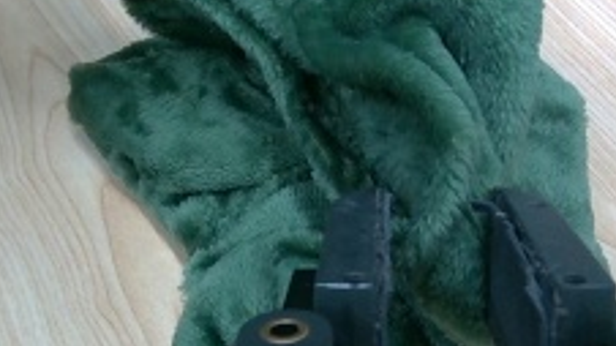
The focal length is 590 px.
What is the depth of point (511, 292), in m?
0.088
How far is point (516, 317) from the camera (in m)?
0.086
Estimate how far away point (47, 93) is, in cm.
21.3
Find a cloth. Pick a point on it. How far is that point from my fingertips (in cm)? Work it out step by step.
Where the fingertips would meet: at (432, 244), depth ≈ 11.2 cm
Cloth: at (336, 72), depth ≈ 12.4 cm
Forward = object depth − fingertip depth = 12.4 − 11.2 = 1.2 cm
Right of the fingertips ≈ -1.9 cm
Down from the fingertips ≈ -3.5 cm
Total distance = √(forward² + right² + down²) = √(1.2² + (-1.9)² + (-3.5)²) = 4.2 cm
